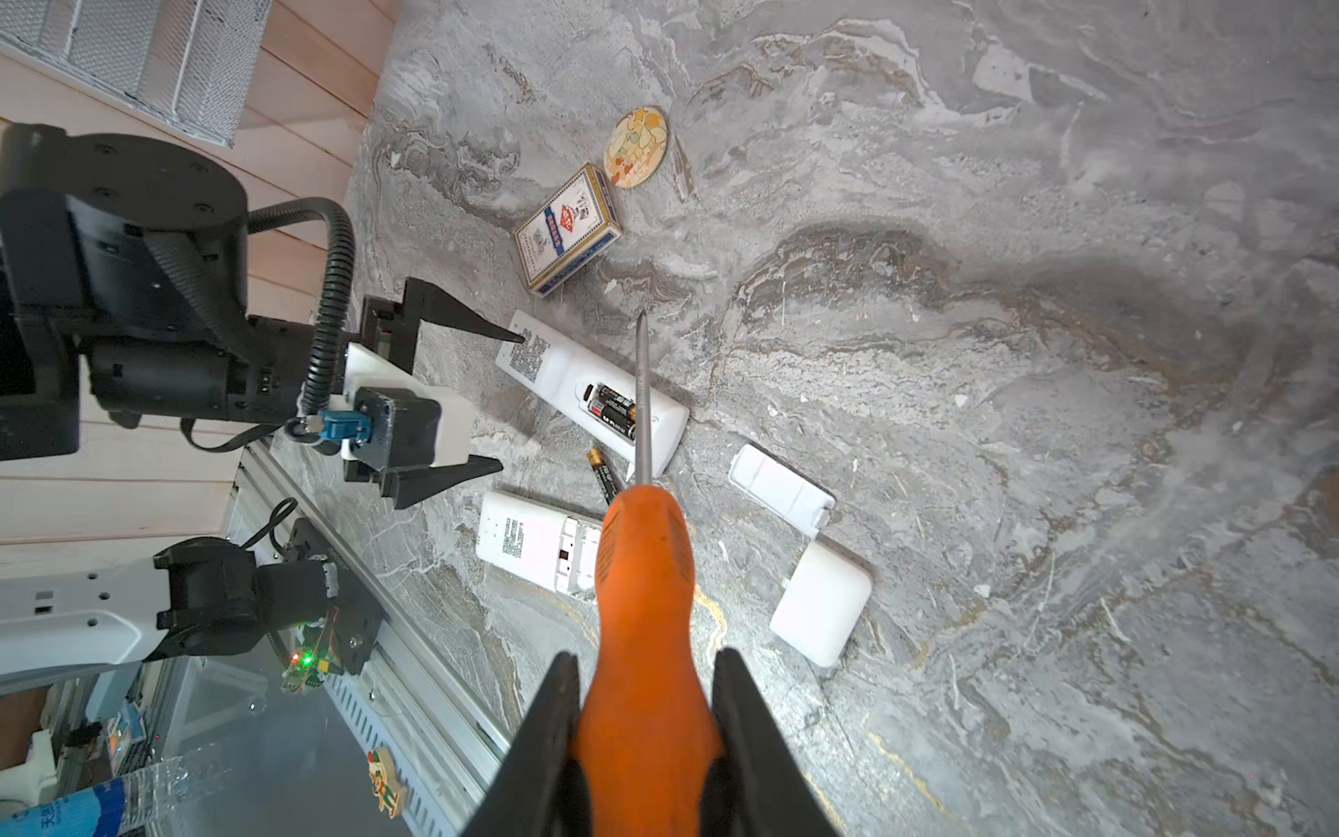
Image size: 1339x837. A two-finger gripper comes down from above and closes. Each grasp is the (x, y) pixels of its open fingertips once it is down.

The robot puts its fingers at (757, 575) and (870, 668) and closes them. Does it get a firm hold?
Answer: Yes

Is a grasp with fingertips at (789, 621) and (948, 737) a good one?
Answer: No

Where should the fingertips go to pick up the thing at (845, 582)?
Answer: [[771, 566], [877, 637]]

